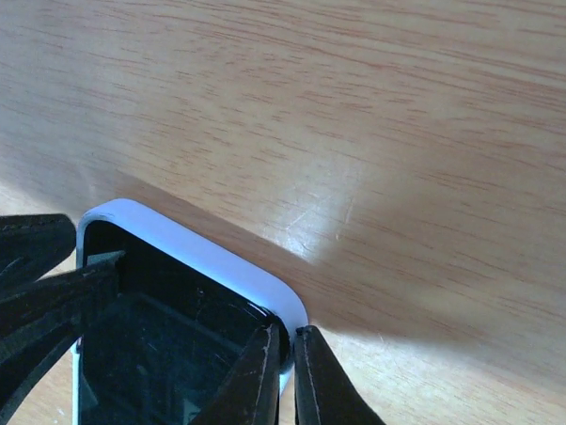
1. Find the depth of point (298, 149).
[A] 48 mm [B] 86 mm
[B]
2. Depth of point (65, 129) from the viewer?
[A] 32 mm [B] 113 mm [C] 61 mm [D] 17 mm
[B]
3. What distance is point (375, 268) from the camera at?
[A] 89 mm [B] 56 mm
[A]
